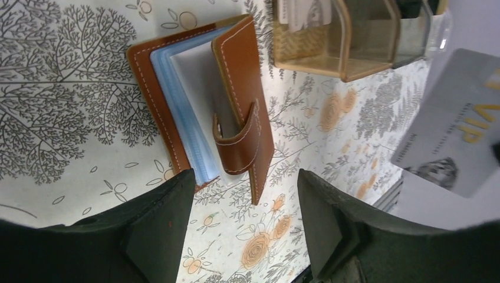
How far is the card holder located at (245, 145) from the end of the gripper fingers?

It's 2.9 centimetres.

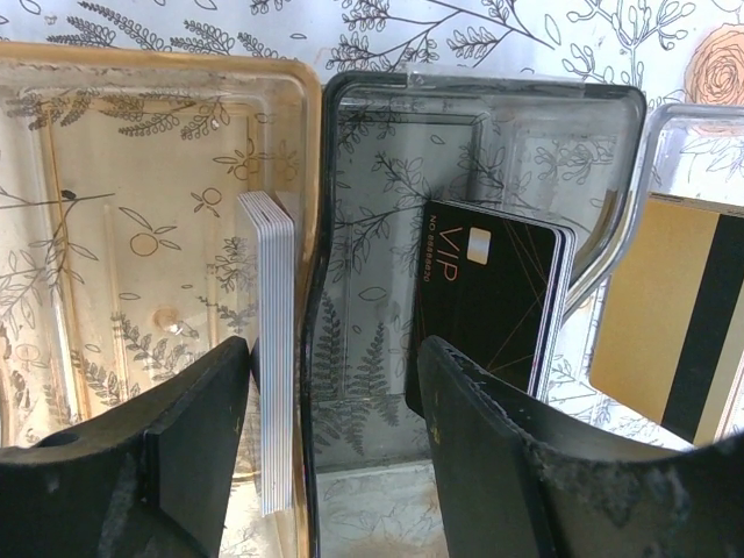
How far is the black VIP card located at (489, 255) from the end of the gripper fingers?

It's 5.8 centimetres.

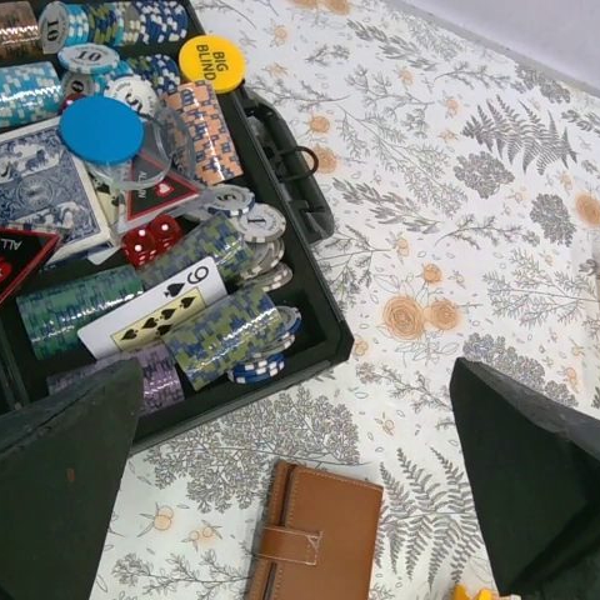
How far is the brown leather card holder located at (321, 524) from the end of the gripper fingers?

It's 25.0 centimetres.

